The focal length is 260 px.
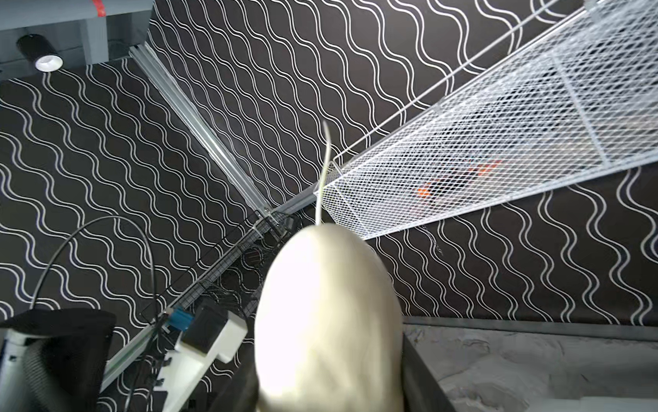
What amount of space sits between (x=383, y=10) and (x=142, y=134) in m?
0.626

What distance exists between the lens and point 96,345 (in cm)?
19.0

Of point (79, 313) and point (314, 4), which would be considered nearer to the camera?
point (79, 313)

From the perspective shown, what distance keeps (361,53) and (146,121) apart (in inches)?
22.85

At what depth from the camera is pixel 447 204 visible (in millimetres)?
298

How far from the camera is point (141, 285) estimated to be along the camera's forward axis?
57.6 centimetres

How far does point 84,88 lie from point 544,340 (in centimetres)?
104.3

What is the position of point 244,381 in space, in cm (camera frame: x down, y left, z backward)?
(4.7, 2.4, -7.4)

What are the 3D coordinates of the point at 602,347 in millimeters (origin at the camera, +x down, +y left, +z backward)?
(190, -392, -371)

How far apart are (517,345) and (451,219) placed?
8.86 inches

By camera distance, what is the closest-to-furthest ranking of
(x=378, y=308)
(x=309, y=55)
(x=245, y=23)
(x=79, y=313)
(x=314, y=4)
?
(x=378, y=308)
(x=79, y=313)
(x=314, y=4)
(x=309, y=55)
(x=245, y=23)

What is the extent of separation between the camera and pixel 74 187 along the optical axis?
1.789 ft

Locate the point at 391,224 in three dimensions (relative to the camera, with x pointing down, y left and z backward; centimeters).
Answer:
(2.5, -8.8, -36.6)

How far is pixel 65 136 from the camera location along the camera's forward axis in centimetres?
55.5

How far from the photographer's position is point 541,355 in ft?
1.351

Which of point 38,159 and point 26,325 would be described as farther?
point 38,159

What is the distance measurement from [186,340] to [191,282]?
48.1 centimetres

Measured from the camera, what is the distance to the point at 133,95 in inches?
26.16

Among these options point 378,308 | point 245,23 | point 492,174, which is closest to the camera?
point 378,308

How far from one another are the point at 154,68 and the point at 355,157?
0.622 m

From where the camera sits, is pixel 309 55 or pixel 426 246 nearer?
pixel 309 55

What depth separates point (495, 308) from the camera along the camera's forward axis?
52.1 cm

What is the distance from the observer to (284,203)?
2.463ft
